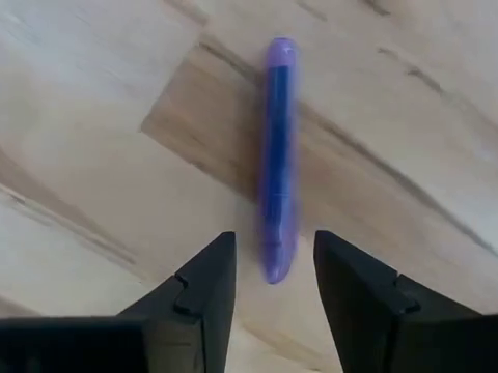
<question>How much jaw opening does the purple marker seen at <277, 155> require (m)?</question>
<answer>0.011 m</answer>
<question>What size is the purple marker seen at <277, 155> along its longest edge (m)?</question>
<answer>0.092 m</answer>
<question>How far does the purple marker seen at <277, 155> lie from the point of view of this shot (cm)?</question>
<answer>11.9 cm</answer>
